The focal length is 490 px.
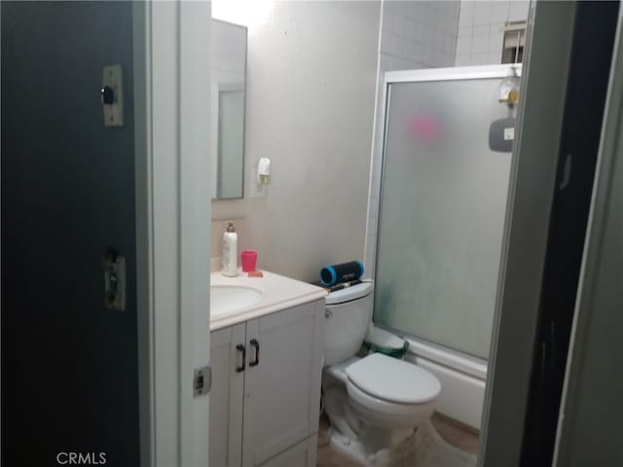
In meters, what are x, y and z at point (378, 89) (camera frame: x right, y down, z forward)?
(0.35, -0.75, 2.55)

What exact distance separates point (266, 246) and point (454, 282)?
970 millimetres

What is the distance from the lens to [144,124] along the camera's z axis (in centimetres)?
80

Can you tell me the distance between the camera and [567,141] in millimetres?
375

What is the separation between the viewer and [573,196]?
380 millimetres

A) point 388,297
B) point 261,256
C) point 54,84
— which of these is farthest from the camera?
point 388,297

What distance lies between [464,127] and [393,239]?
680 mm

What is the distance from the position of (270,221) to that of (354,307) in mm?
546

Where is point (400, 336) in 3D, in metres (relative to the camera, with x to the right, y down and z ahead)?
(0.48, 0.56, 2.66)

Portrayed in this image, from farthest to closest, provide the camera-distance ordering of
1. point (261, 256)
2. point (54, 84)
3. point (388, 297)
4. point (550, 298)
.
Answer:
point (388, 297) → point (261, 256) → point (54, 84) → point (550, 298)

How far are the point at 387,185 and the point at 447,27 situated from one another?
1061 mm

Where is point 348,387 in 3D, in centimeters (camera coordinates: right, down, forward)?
(16, 64, 204)

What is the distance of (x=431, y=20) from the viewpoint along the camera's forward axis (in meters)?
2.75

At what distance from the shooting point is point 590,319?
0.39 meters

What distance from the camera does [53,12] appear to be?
1027 mm

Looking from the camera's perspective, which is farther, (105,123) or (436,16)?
(436,16)

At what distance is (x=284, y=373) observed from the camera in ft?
5.61

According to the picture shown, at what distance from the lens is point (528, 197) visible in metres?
0.40

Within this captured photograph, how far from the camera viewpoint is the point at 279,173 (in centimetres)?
216

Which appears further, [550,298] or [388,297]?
[388,297]

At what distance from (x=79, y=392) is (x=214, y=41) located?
1.28m

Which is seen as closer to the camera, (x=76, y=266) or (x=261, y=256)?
(x=76, y=266)

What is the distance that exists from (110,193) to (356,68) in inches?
69.3
